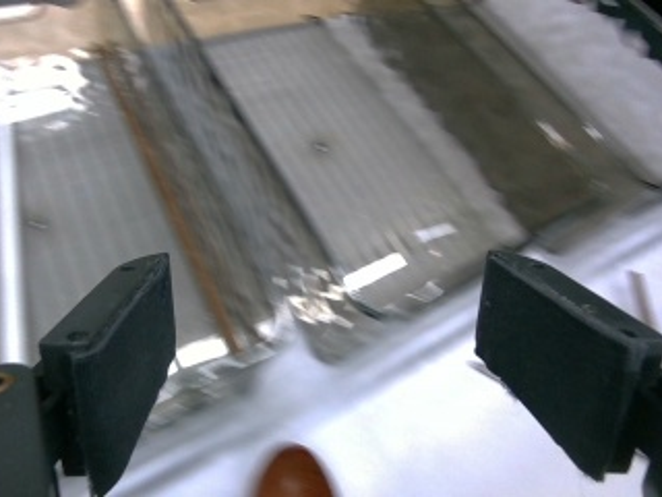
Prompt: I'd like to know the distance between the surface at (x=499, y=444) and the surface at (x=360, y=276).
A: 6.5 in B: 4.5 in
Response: B

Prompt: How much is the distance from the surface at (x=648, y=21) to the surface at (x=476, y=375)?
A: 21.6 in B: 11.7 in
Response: B

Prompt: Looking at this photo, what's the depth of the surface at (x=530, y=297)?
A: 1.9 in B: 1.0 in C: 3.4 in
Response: C

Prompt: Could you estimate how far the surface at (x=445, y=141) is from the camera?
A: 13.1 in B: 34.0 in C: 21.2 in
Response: A

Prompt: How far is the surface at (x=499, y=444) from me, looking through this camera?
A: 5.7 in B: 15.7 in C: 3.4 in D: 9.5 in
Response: D

